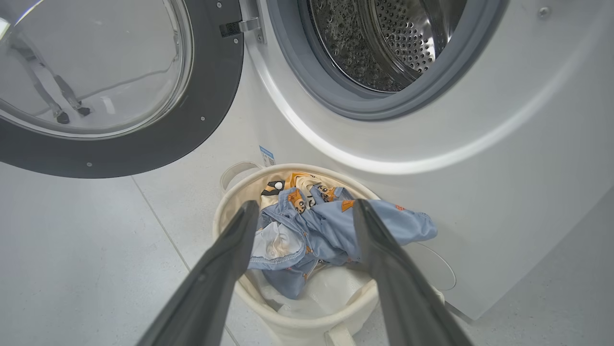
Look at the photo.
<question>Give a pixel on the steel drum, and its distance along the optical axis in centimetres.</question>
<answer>(394, 38), 57.4 centimetres</answer>
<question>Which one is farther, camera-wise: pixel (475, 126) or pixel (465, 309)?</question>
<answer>Pixel (465, 309).</answer>
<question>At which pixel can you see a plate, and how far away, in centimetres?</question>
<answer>Not found.</answer>
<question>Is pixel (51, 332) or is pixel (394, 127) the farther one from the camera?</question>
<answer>Pixel (51, 332).</answer>
